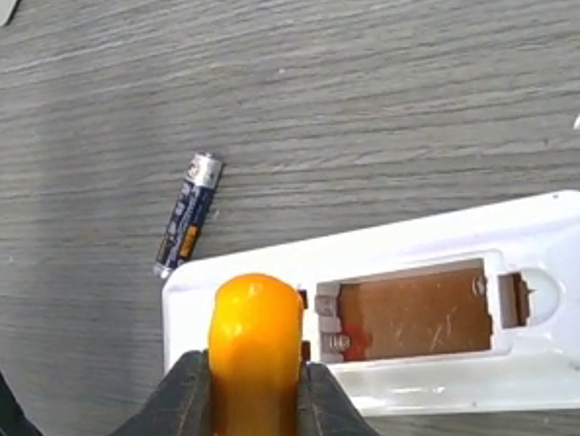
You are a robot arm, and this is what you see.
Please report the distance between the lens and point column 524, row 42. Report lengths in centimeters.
20.1

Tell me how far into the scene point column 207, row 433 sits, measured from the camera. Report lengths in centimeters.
11.4

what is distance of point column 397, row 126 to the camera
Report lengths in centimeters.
21.8

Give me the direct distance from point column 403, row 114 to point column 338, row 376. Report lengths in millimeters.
75

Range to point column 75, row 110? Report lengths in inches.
11.6

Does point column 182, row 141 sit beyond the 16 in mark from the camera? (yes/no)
no

